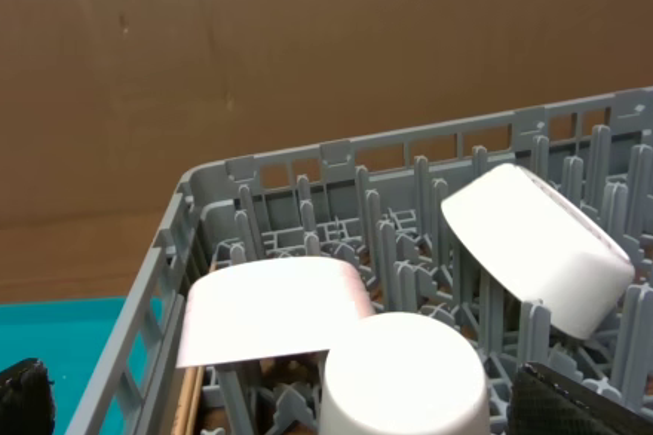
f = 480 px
end effector tip to the tray seen at (644, 152) distance (centimeters) ... 44.4
